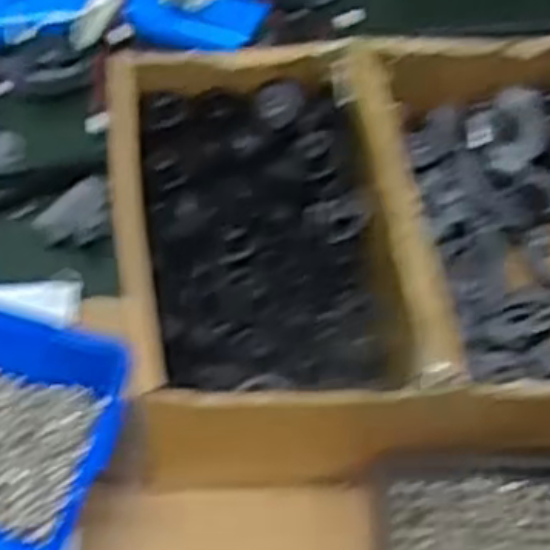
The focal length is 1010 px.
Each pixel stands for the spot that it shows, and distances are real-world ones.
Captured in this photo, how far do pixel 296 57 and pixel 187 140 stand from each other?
0.187ft

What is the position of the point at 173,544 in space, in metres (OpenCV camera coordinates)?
(-0.037, 0.097, 0.357)

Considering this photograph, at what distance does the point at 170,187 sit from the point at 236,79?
0.179 ft

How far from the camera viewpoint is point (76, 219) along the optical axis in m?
0.45

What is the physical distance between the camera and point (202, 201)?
417 millimetres

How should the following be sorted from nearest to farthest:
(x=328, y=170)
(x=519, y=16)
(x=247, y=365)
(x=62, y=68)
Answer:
(x=247, y=365), (x=328, y=170), (x=62, y=68), (x=519, y=16)

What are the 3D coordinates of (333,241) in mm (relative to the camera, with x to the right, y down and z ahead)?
(24, -14, 427)

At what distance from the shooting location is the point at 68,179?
46.8 centimetres

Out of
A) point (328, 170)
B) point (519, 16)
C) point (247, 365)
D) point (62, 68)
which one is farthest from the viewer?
point (519, 16)

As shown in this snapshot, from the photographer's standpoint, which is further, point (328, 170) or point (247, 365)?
point (328, 170)

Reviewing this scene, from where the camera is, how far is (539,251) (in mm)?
466

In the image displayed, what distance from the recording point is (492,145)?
1.450ft

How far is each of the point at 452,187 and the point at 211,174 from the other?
103 millimetres

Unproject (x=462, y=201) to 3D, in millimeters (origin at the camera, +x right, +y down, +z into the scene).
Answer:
(79, -31, 438)

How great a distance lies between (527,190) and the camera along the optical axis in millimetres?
438

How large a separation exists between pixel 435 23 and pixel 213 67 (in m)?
0.18

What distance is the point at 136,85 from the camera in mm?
409

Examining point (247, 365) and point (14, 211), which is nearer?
point (247, 365)

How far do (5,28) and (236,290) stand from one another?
188mm

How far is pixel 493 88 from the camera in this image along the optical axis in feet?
1.46

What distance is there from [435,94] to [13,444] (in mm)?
230

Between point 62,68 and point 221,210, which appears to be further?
point 62,68

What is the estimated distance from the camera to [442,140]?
452 millimetres
